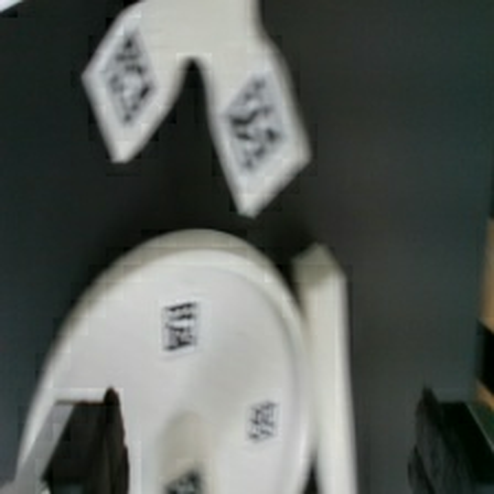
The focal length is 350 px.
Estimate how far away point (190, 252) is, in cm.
21.4
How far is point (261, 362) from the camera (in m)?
0.270
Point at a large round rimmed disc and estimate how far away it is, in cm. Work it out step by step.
Position in the image: (197, 336)
Endpoints: (49, 362), (305, 362)
Size in the image = 305 − 49 = 256 px
Actual size ≈ 17.1 cm
Distance = focal length × actual size / size in the image = 350 × 17.1 / 256 = 23.4 cm
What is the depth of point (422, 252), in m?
0.304
